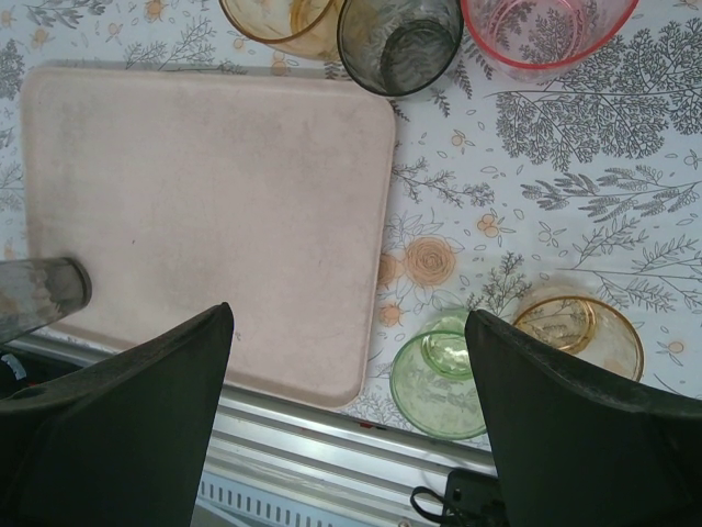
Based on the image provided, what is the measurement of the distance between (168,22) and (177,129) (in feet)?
0.297

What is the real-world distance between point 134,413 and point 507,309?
0.290 metres

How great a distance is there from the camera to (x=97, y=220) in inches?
16.95

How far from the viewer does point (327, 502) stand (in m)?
0.407

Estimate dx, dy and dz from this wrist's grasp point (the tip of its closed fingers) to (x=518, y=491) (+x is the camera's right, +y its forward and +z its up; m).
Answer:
(0.042, -0.046, -0.036)

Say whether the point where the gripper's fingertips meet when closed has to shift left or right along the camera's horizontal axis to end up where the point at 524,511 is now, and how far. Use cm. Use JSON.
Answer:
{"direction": "right", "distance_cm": 4.2}

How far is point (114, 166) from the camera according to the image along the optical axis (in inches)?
16.24

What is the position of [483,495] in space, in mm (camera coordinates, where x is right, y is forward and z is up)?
(107, 352, -192)

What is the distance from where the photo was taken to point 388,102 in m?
0.324

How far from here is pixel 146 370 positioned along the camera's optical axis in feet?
0.292

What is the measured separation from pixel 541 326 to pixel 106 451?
0.305 m

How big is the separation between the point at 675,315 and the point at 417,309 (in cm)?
17.8

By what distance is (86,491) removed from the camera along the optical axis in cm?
7.0

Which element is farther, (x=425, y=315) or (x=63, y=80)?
(x=63, y=80)

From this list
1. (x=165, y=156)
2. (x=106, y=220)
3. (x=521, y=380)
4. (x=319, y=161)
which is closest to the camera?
(x=521, y=380)

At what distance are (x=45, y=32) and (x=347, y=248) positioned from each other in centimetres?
36.7

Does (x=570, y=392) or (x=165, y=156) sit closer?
(x=570, y=392)

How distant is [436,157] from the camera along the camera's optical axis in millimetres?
323

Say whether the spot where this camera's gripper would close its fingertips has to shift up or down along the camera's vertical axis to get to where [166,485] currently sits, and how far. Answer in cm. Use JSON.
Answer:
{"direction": "down", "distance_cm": 3.2}

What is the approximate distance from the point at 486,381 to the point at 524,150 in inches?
8.90

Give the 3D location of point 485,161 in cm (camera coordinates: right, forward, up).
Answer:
(9.6, 31.3, 7.3)

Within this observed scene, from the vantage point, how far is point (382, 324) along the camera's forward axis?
0.359m

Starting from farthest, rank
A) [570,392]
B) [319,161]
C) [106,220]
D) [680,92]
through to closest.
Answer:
[106,220] → [319,161] → [680,92] → [570,392]

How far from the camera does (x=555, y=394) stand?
8.4 cm

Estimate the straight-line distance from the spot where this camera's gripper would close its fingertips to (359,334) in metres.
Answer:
0.218

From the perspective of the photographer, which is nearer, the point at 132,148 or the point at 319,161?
the point at 319,161

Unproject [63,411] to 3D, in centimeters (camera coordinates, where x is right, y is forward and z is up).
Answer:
(-4.3, 6.3, -2.2)
